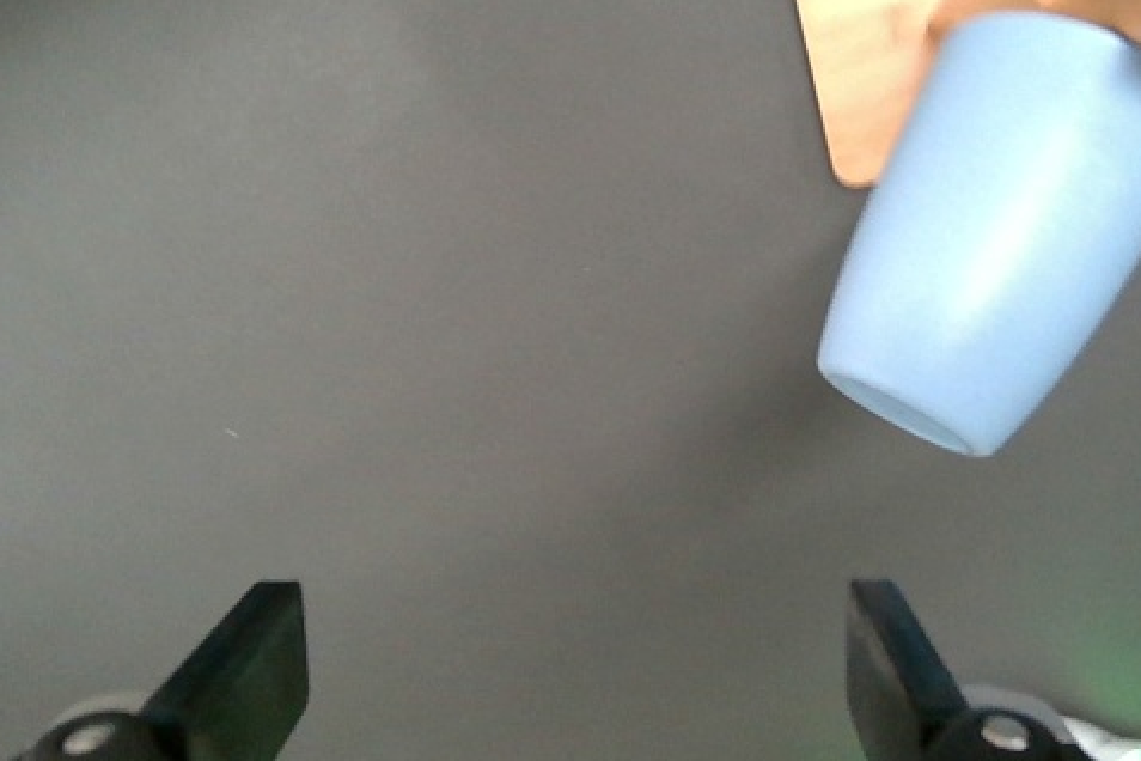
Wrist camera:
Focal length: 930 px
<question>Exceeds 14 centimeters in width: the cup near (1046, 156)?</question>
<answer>Nope</answer>
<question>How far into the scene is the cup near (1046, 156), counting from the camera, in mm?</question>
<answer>225 millimeters</answer>
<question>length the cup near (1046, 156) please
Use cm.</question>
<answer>11.0 centimeters</answer>
